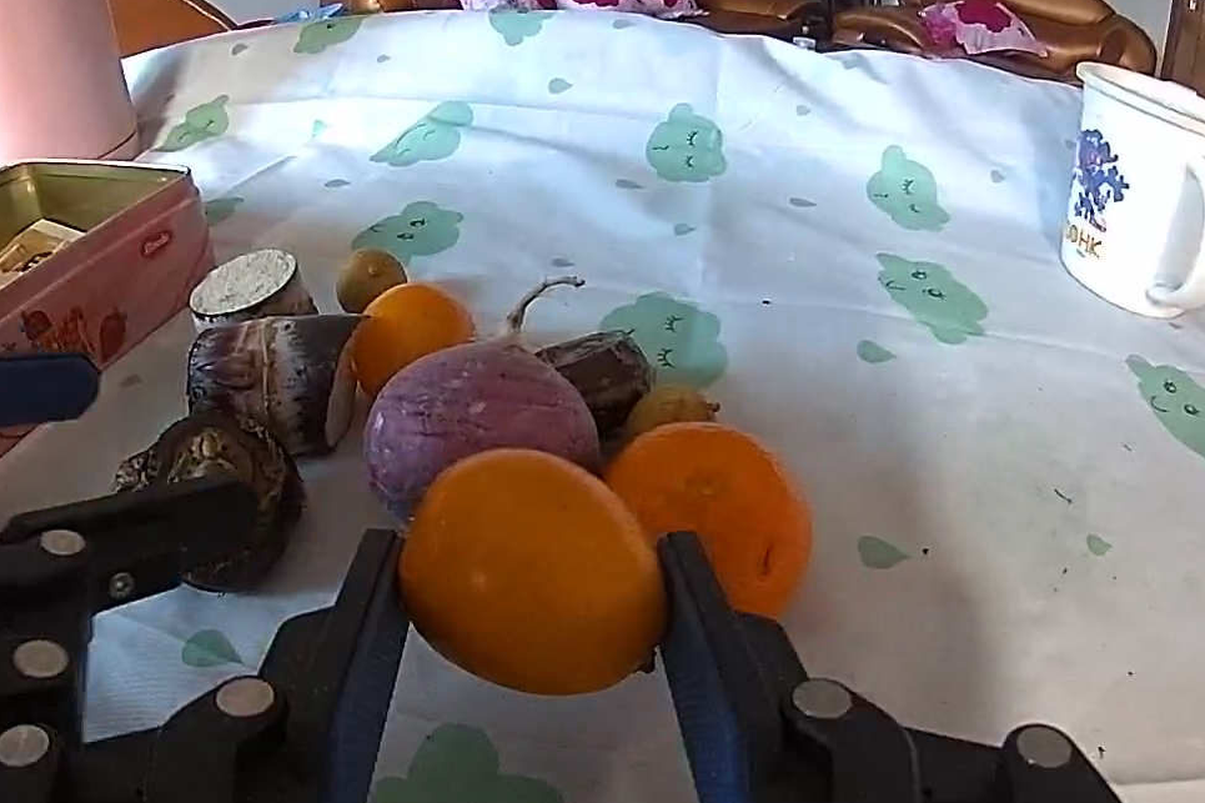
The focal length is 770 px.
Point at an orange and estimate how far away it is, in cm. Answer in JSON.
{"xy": [527, 572], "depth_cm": 9.9}
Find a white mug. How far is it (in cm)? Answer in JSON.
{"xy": [1151, 217], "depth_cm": 24.3}
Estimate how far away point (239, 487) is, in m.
0.140
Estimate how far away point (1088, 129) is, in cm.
26.4
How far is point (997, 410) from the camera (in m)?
0.214
